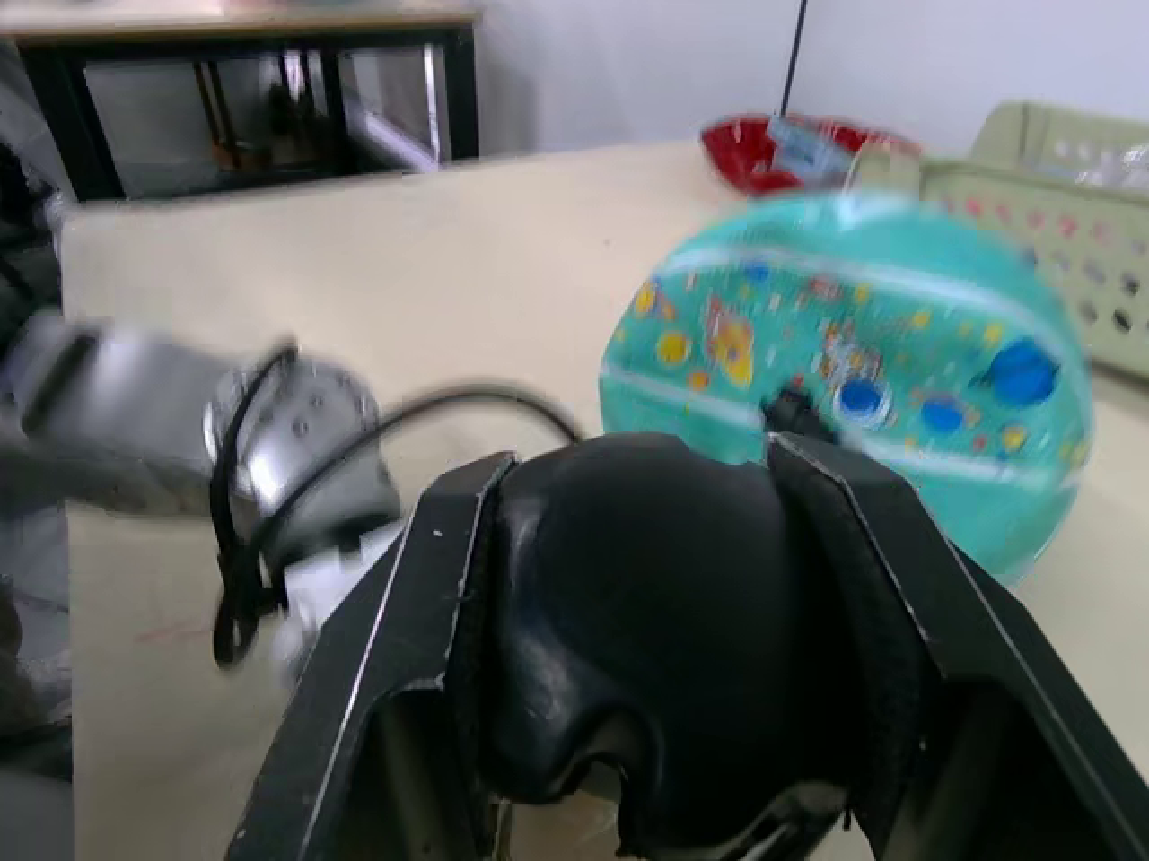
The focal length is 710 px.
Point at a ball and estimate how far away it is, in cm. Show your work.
Pixel: (862, 359)
Edges: (652, 272), (1090, 442)
Span in pixels = sqrt((1090 - 652)^2 + (442 - 272)^2) = 470 px
Actual span: about 15.9 cm
Depth = focal length * actual span / span in pixels = 710 * 15.9 / 470 = 24.0 cm
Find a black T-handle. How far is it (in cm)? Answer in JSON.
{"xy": [661, 628], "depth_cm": 6.6}
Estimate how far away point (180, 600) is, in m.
0.294
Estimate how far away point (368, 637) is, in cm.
6.1
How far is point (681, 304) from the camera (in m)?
0.274
